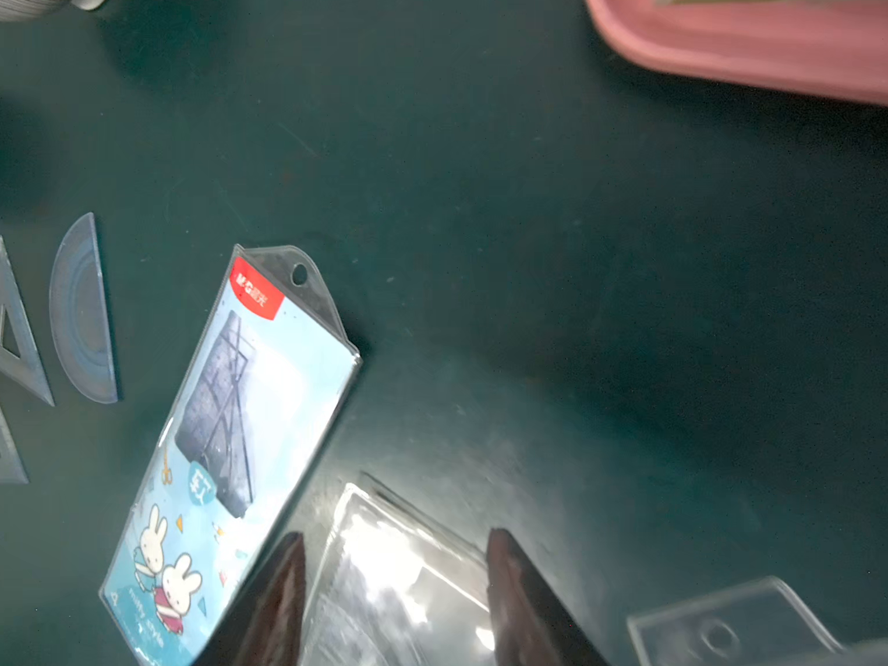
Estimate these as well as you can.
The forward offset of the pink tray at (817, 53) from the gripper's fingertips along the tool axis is 57 millimetres.
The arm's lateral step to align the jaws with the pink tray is 107 millimetres to the right.
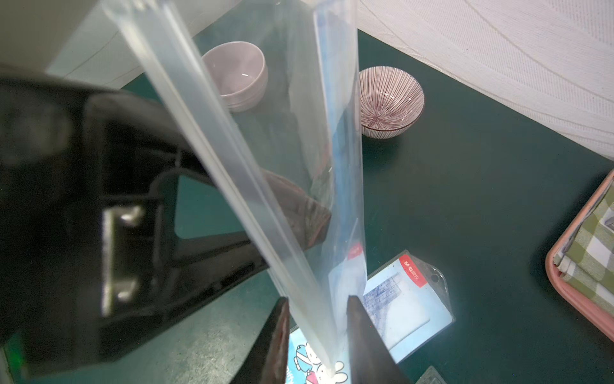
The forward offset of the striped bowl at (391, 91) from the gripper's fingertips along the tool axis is 314 millimetres.
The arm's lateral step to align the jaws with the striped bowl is 119 millimetres to the right.
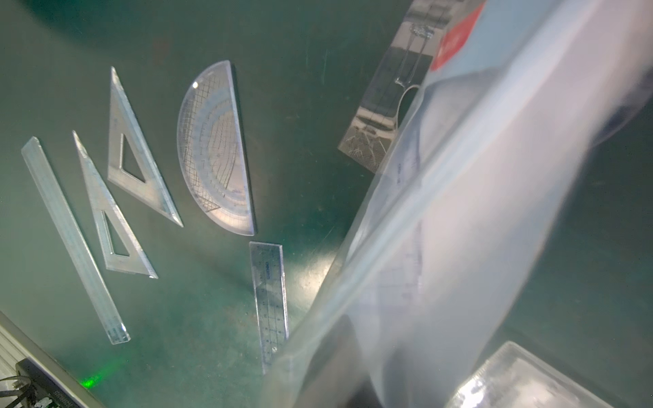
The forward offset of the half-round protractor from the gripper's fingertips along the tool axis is 96 millimetres.
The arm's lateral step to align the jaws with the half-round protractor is 88 millimetres to the left.
